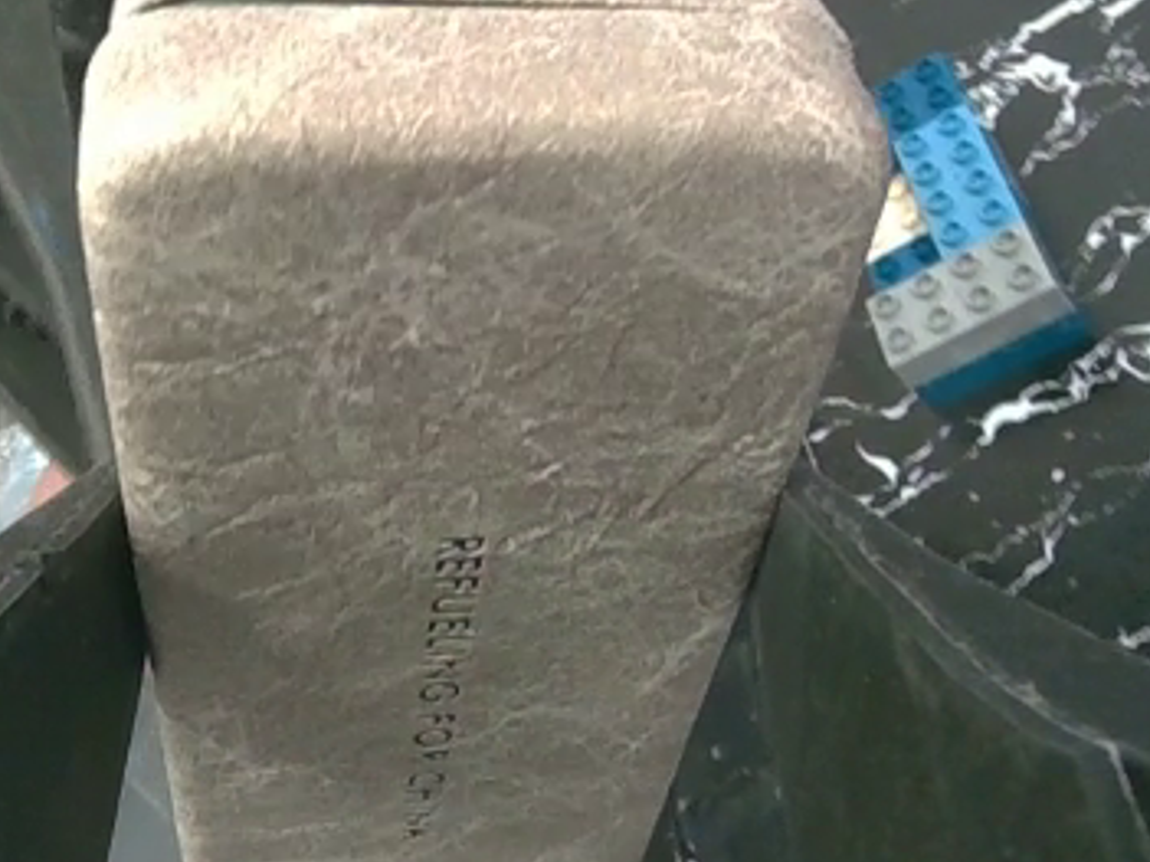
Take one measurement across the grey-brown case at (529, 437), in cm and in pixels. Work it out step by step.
Actual size ~ 6.2 cm
Edges: (116, 437), (801, 437)
Apparent size = 801 - 116 = 685 px
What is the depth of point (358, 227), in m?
0.10
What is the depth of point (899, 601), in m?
0.10
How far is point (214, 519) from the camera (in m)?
0.12
